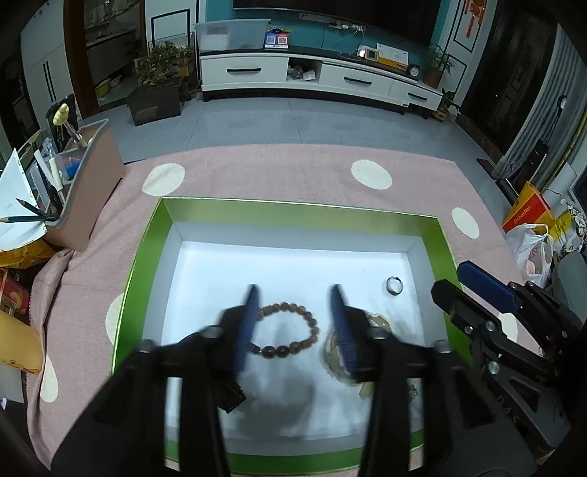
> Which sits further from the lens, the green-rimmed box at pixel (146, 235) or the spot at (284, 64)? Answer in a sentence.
Seen from the camera, of the spot at (284, 64) and the green-rimmed box at pixel (146, 235) the further one is the spot at (284, 64).
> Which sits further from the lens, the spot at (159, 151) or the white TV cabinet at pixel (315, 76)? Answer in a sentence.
Seen from the camera, of the white TV cabinet at pixel (315, 76) and the spot at (159, 151) the further one is the white TV cabinet at pixel (315, 76).
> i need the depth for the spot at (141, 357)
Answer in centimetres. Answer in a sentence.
The spot at (141, 357) appears at a camera distance of 6.0 centimetres.
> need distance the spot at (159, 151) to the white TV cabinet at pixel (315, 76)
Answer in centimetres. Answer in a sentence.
The segment joining the spot at (159, 151) and the white TV cabinet at pixel (315, 76) has a length of 119.2 centimetres.
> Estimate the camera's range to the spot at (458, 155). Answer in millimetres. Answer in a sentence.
In camera coordinates, the spot at (458, 155) has a depth of 1447 millimetres.
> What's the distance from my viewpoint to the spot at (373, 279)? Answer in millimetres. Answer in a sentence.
In camera coordinates, the spot at (373, 279) has a depth of 232 millimetres.
